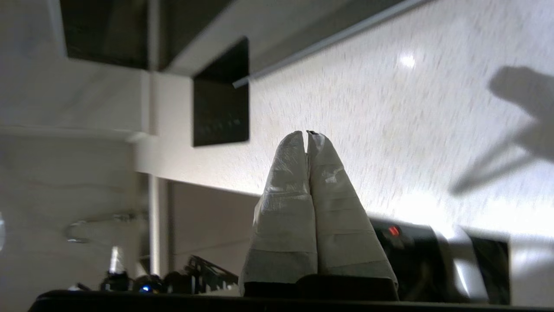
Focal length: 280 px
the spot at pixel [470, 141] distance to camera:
216 millimetres
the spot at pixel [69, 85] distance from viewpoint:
1017 millimetres
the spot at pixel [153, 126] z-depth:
1155 millimetres
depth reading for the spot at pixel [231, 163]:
588 millimetres
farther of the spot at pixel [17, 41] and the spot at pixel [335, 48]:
The spot at pixel [17, 41]
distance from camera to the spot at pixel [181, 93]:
854 millimetres
